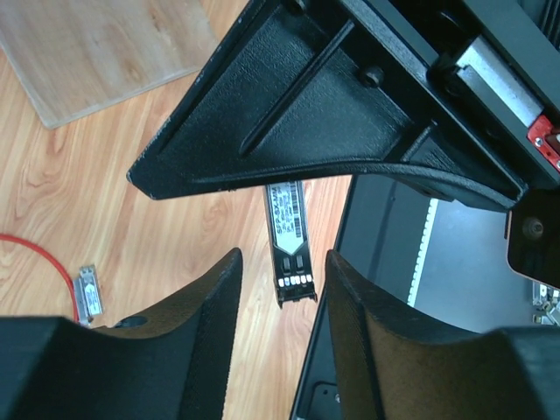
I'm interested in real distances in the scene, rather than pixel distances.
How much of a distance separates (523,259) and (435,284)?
0.385 metres

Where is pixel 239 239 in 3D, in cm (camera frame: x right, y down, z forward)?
(-5.9, 3.4, 43.6)

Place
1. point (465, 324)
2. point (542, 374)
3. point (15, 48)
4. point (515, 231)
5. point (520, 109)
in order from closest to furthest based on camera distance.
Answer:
1. point (542, 374)
2. point (520, 109)
3. point (515, 231)
4. point (15, 48)
5. point (465, 324)

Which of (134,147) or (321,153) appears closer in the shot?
(321,153)

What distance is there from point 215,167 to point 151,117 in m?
0.352

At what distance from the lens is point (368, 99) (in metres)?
0.105

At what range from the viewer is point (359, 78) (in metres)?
0.102

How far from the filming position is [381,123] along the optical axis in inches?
4.23

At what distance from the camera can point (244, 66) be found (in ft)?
0.328

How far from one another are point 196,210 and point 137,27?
0.225 m

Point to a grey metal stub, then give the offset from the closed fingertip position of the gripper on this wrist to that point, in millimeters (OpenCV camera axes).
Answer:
(290,227), offset (3, -15, -30)

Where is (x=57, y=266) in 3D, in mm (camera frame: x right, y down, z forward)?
(-261, 62, 386)

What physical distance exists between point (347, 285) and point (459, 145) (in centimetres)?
5.5

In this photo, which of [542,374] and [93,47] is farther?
[93,47]

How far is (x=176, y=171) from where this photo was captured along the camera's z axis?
10.5cm

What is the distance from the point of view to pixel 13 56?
0.369 metres

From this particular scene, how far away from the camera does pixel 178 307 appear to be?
0.085m

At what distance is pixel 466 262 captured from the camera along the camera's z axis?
50.8 centimetres
